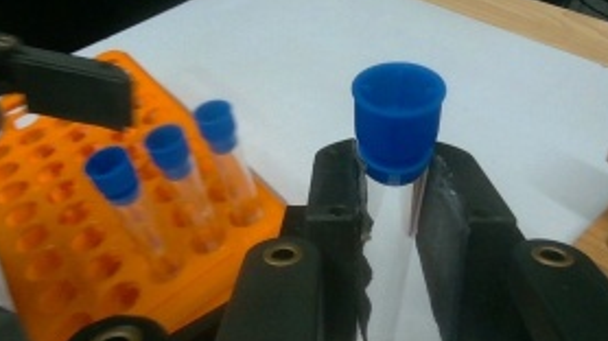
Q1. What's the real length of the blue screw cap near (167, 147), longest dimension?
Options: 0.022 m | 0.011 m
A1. 0.022 m

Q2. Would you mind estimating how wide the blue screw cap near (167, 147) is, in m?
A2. 0.014 m

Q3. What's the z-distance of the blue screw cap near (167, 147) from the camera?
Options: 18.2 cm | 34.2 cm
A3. 18.2 cm

